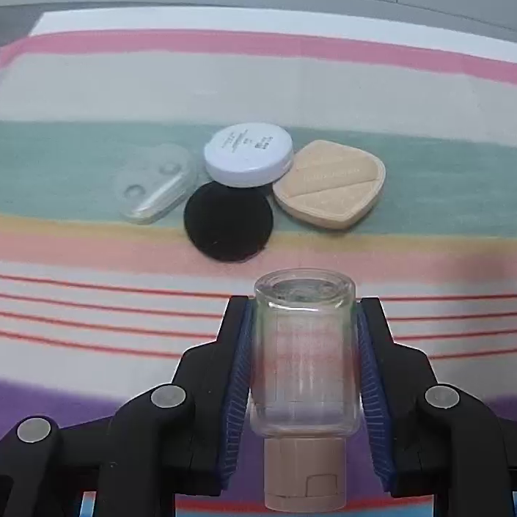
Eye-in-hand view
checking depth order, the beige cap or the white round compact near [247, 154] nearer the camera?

The beige cap

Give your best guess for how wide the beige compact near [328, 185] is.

0.058 m

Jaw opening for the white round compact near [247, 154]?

0.055 m

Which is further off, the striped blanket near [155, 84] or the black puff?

The striped blanket

